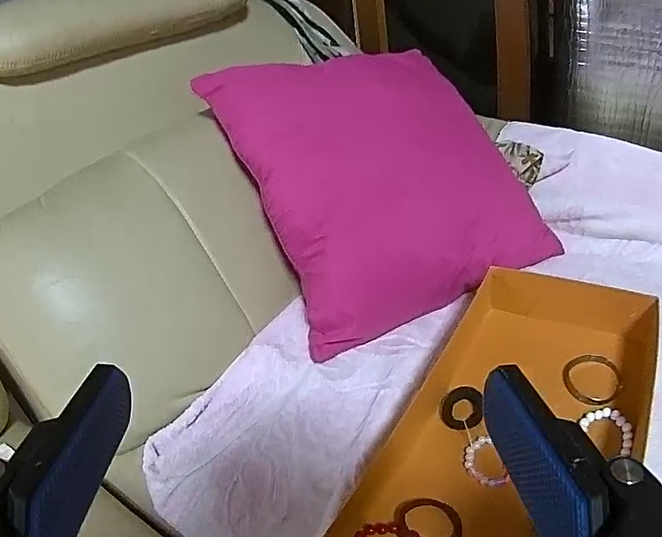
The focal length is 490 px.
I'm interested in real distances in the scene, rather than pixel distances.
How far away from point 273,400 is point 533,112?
0.896 metres

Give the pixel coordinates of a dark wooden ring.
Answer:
[430,524]

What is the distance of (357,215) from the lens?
0.522 m

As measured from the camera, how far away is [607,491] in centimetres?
6.9

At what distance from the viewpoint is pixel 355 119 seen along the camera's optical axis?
1.844 ft

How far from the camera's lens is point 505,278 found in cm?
52.3

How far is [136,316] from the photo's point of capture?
47.3 centimetres

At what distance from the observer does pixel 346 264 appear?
1.683 ft

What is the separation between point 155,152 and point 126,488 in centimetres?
39.2

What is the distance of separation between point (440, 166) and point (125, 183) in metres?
0.372

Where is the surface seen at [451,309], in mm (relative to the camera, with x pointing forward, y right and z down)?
(573, 144, 49)

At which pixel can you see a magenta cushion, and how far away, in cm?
[368,193], 53.2 cm

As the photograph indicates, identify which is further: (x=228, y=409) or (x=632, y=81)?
(x=632, y=81)

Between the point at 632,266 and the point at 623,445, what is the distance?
1.098 ft

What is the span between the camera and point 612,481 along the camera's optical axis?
0.070 m

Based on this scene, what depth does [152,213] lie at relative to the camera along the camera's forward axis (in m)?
0.508

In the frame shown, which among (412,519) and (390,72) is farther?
(390,72)

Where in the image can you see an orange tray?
(644, 329)

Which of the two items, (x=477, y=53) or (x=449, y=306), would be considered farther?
(x=477, y=53)

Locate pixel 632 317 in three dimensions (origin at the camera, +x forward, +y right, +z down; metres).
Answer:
(0.455, 0.325, 0.057)

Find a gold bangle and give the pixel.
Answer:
(592, 381)
